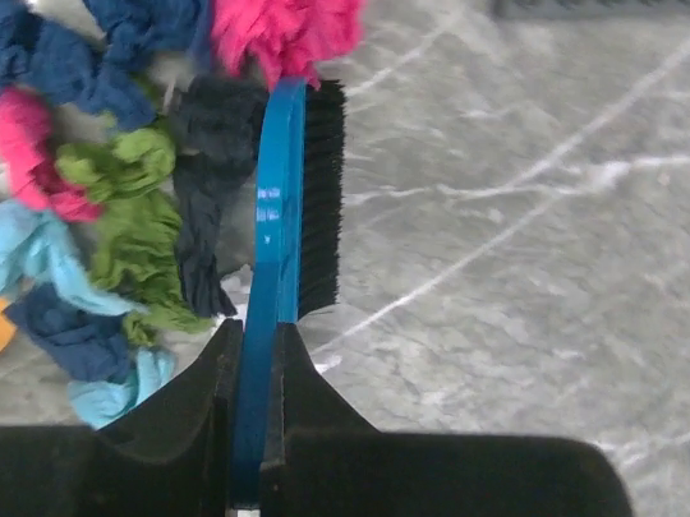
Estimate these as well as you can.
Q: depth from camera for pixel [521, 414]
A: 0.330 m.
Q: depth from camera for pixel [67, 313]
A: 0.193 m.
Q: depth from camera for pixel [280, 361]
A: 0.113 m.
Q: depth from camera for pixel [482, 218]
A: 0.258 m.
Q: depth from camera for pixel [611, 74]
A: 0.242 m.
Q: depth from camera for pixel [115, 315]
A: 0.200 m.
